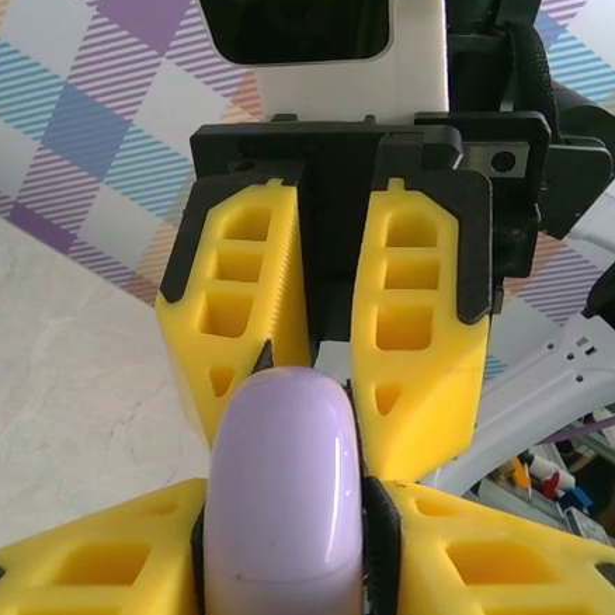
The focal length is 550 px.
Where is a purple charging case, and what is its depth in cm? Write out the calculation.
Location: (281, 503)
Endpoints: (207, 501), (361, 501)
Size in the image = 361 - 207 = 154 px
Actual size: about 1.9 cm
Distance = focal length * actual size / size in the image = 550 * 1.9 / 154 = 6.8 cm
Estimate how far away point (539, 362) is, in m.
0.431
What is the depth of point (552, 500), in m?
0.903
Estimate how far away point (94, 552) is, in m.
0.065
